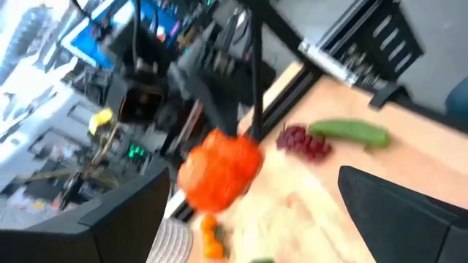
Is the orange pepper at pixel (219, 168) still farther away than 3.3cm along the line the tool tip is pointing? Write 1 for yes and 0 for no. 1
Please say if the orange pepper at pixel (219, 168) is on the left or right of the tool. left
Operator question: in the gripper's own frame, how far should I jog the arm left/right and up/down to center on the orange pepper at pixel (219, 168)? left by 2.4cm, then down by 3.5cm
